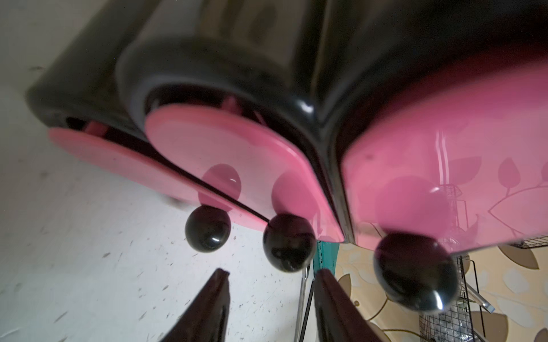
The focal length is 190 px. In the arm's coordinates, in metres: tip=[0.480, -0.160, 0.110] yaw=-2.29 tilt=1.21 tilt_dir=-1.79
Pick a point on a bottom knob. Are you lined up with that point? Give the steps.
Bottom knob: pixel (200, 235)
Where the gripper would land if lowered vertically: (273, 278)
Offset right in the image ≈ 0.006 m (as if seen from straight overhead; perspective puts the point's pixel left of the landing spot)
Offset up in the image ≈ 0.012 m
Image right, in the arm's axes = (cos(yaw), sin(yaw)) = (cos(-2.29), sin(-2.29)) = (-0.659, -0.752)
Image up, in the arm's axes = (-sin(yaw), cos(yaw)) = (0.752, -0.659)
Move = offset right · image right + offset up · image up = 0.006 · (-0.659, -0.752) + 0.012 · (0.752, -0.659) = (0.005, -0.012) m
Goal = tip + move = (0.480, -0.160) + (0.005, -0.012) = (0.485, -0.172) m
Distance to move = √(0.005² + (-0.012)²) = 0.013 m
Lined up (within 0.02 m)? 0.013 < 0.02, so yes
